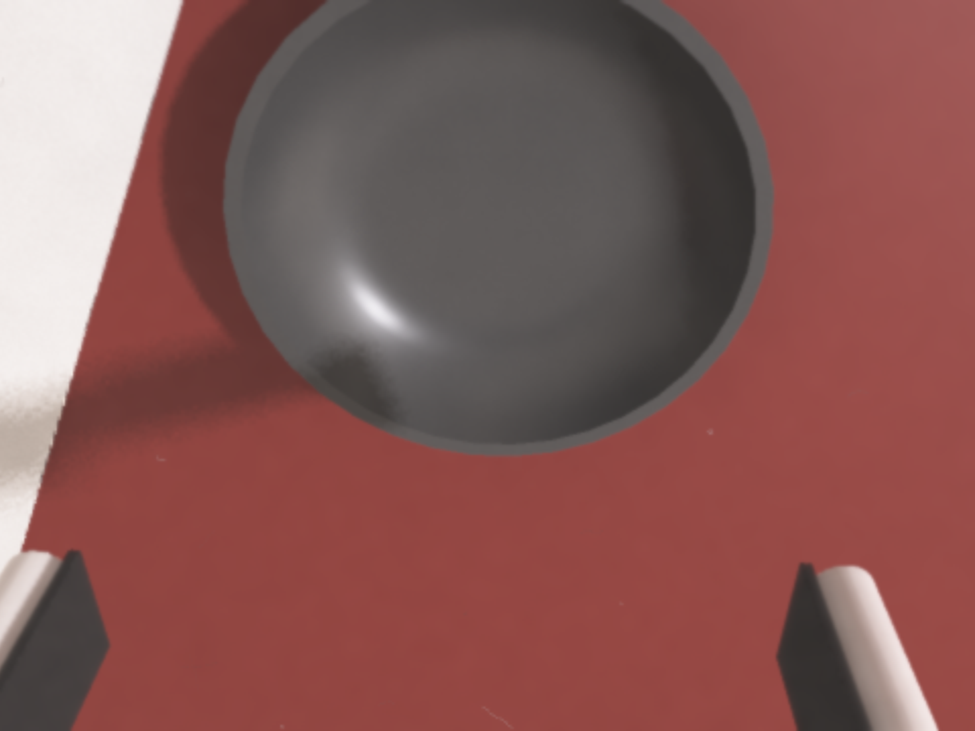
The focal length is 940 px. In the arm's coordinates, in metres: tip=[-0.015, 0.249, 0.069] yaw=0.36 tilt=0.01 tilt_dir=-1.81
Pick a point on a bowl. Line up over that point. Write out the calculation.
Bowl: pixel (498, 214)
Where the gripper would land: (476, 265)
Offset right in the image ≈ 0.004 m
Offset up in the image ≈ 0.011 m
Image right, in the arm's axes = (cos(yaw), sin(yaw)) = (cos(0.36), sin(0.36)) = (0.936, 0.352)
Image up, in the arm's axes = (-sin(yaw), cos(yaw)) = (-0.352, 0.936)
Move = offset right × image right + offset up × image up = 0.004 × (0.936, 0.352) + 0.011 × (-0.352, 0.936) = (0.000, 0.012) m
Target = tip + move = (-0.015, 0.249) + (0.000, 0.012) = (-0.015, 0.261) m
Distance to move = √(0.000² + 0.012²) = 0.012 m
Lined up before the move (within 0.02 m)? 0.012 < 0.02, so yes
